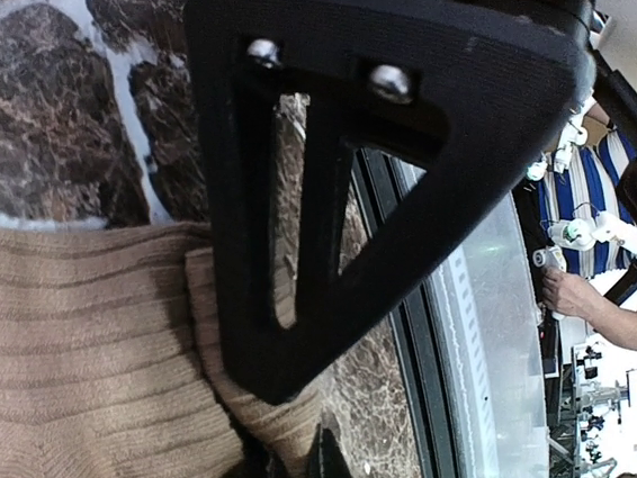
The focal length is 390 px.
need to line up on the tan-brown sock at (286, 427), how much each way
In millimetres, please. Shift 3 millimeters to the left and 16 millimeters up.
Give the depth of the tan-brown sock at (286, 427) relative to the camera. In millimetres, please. Looks like 80 millimeters.
